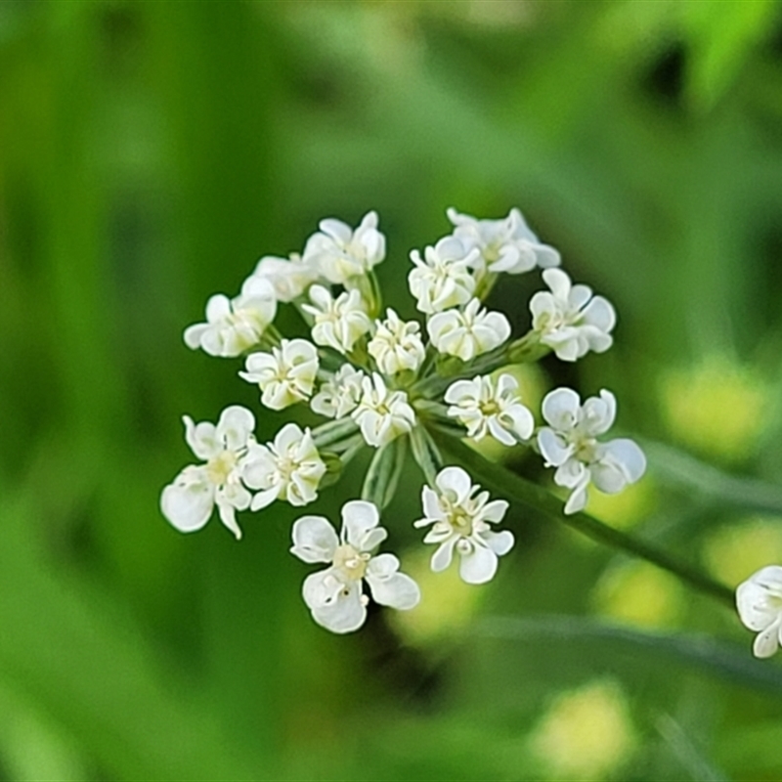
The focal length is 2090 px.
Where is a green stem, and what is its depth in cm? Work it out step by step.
Location: (578, 519)
Edges: (431, 434), (733, 601)
Size in the image = sqrt((733 - 431)**2 + (601 - 434)**2) = 345 px
True size ~ 1.0 cm
Depth = focal length * true size / size in the image = 2090 * 1.0 / 345 = 6.1 cm
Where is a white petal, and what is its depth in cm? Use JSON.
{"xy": [314, 540], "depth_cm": 6.1}
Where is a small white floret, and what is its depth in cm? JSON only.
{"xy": [350, 568], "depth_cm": 6.1}
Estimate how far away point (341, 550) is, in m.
0.061
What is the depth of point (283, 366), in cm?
6.4
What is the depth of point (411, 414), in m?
0.061
